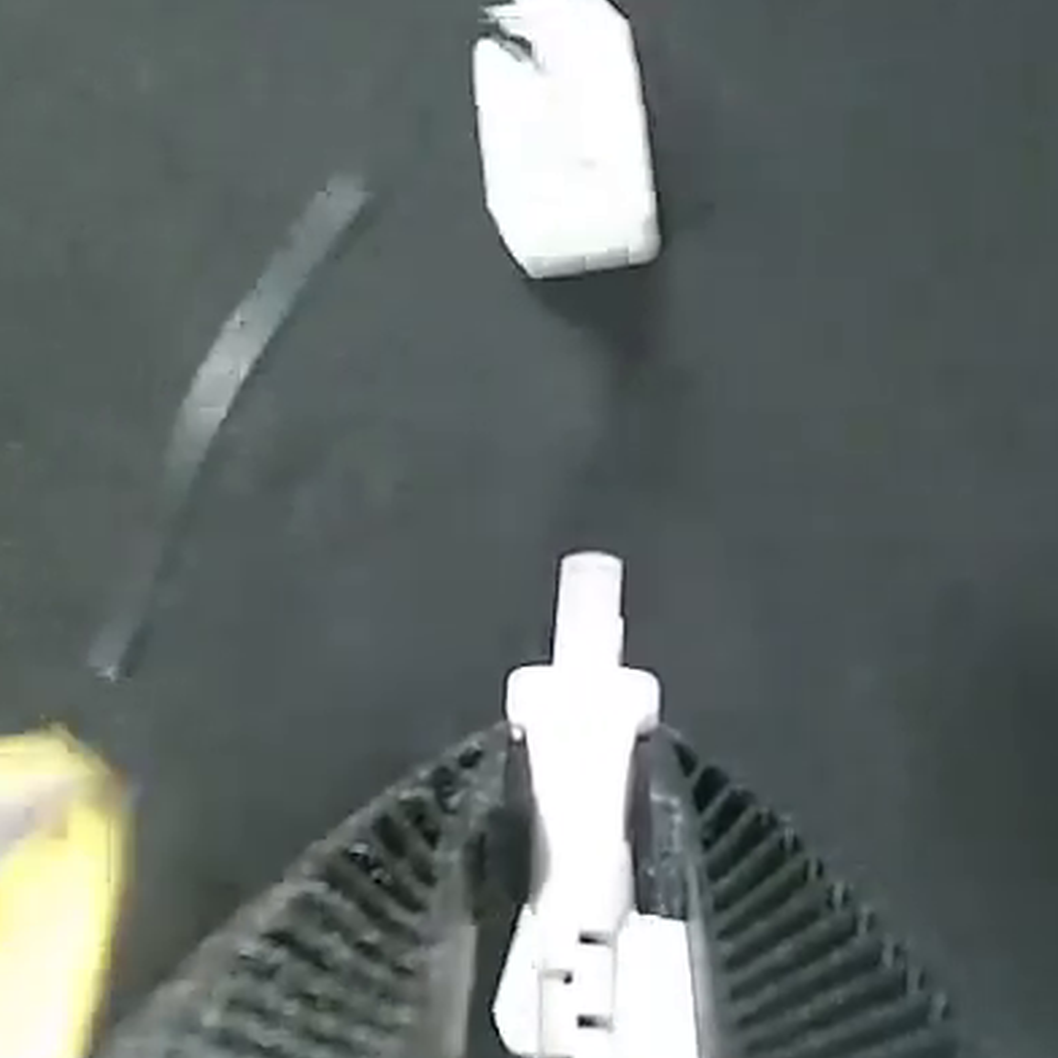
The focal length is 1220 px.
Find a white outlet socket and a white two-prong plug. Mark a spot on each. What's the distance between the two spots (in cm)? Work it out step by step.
White outlet socket: at (568, 152), depth ≈ 22.8 cm
White two-prong plug: at (578, 840), depth ≈ 12.2 cm
Difference in the image plane ≈ 10.8 cm
Depth difference = 22.8 − 12.2 = 10.6 cm
Total distance = √(difference in the image plane² + depth difference²) = √(10.8² + 10.6²) = 15.1 cm
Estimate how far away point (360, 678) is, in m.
0.24
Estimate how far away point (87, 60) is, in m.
0.26
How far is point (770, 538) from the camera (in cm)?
23.7
